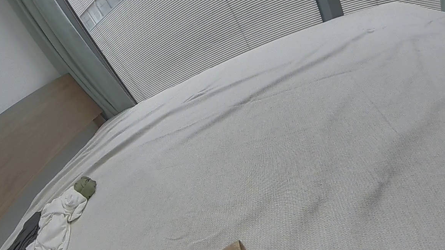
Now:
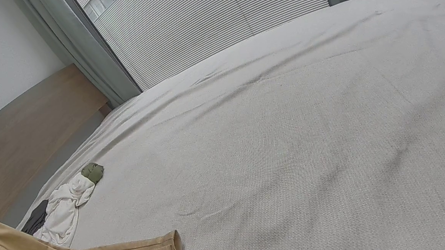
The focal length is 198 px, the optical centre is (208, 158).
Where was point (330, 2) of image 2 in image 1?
[323, 18]
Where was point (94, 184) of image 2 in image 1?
[86, 200]
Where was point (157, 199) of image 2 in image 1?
[148, 221]
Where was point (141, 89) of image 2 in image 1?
[135, 101]
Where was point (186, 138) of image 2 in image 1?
[177, 158]
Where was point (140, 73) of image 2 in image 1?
[135, 85]
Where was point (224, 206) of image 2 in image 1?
[211, 232]
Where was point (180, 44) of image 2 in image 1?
[175, 57]
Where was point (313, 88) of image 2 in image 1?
[302, 112]
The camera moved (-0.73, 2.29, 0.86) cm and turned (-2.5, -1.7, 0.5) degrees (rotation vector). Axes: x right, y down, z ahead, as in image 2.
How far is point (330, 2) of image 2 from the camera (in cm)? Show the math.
Match in image 1: (323, 18)
Lens distortion: too large to triangulate
Estimated depth ~ 75.6 cm
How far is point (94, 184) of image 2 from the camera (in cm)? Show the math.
Match in image 1: (86, 200)
Lens distortion: too large to triangulate
Estimated depth ~ 48.8 cm
